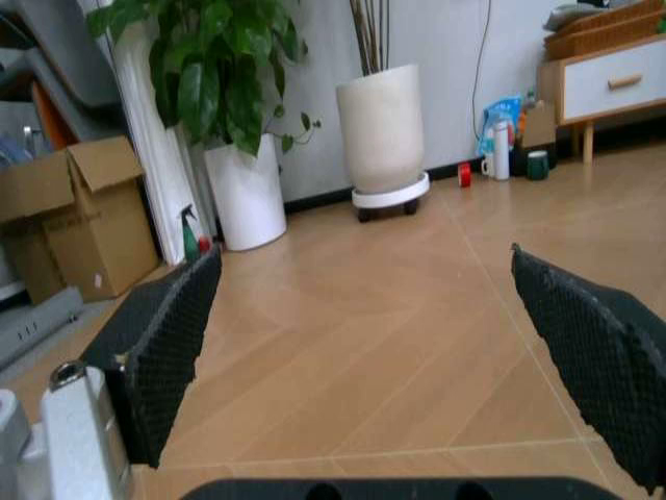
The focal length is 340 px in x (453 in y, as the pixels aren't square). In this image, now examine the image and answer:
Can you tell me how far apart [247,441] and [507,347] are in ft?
1.937

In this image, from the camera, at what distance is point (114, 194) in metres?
1.700

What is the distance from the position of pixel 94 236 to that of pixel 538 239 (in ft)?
6.111

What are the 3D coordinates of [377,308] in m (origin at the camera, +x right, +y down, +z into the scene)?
(0.139, 0.125, 1.010)

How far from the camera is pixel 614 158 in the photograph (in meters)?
1.618

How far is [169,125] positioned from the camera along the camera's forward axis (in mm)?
1743

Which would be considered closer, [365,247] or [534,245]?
[534,245]

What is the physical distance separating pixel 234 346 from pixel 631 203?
1.417m

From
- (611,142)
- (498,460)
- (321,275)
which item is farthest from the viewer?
(611,142)

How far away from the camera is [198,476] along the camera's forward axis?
2.155 feet

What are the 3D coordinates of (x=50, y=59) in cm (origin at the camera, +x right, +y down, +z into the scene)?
(-147.8, -76.3, 176.1)

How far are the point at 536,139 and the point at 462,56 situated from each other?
54.3cm

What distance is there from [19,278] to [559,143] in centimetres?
301.4

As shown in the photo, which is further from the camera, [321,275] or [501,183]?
[501,183]

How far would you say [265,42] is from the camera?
4.867 ft

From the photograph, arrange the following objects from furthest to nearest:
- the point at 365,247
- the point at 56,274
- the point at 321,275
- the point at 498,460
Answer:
the point at 56,274, the point at 365,247, the point at 321,275, the point at 498,460

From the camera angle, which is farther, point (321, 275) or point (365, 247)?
point (365, 247)

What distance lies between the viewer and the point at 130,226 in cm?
178.0

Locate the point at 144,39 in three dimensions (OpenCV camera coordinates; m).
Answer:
(-0.924, -0.794, 1.657)

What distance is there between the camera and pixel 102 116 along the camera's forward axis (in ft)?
6.340

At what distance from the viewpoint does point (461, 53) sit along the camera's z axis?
1.897m

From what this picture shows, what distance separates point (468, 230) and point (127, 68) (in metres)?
1.711

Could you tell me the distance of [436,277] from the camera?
1.080 metres
